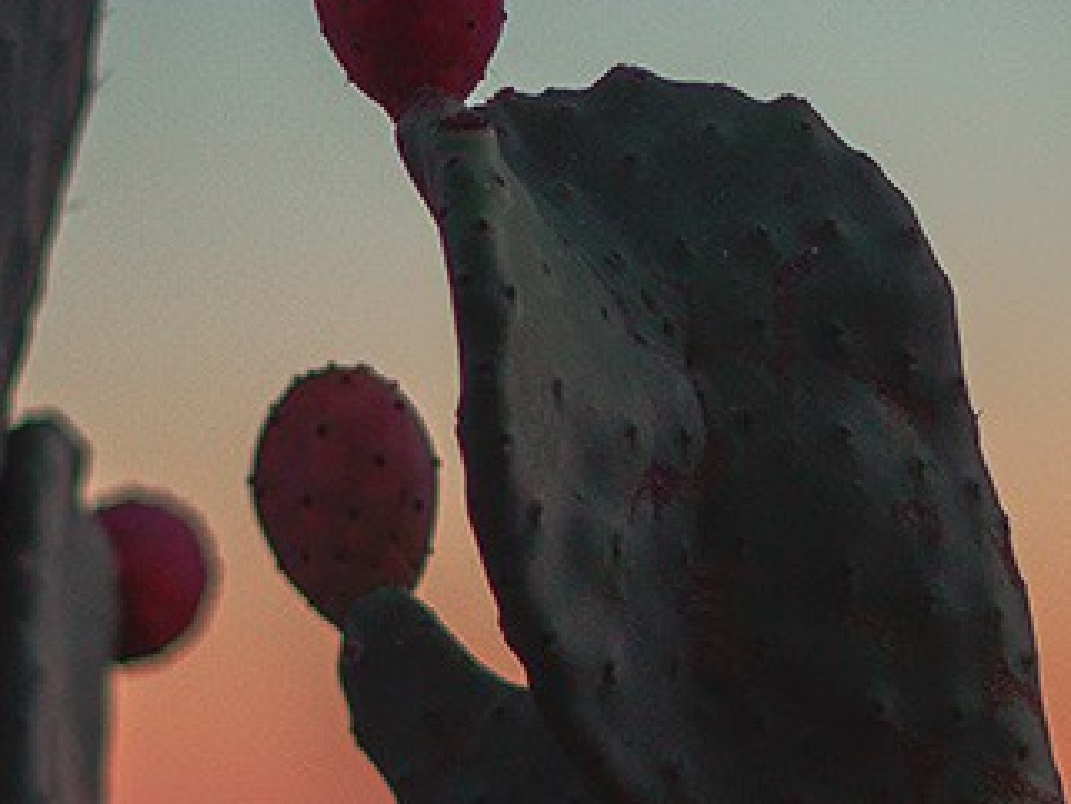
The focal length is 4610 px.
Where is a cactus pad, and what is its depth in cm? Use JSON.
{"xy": [749, 492], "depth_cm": 116.8}
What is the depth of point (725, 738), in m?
1.163
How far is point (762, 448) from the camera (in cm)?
116.9
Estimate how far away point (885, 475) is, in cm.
115.8
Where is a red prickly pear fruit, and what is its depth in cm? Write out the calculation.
Location: (345, 488)
Edges: (338, 365), (345, 618)
Span in the image = sqrt((345 - 338)^2 + (618 - 365)^2) = 253 px
True span ≈ 7.2 cm
Depth = focal length * true span / span in the image = 4610 * 7.2 / 253 = 131.2 cm
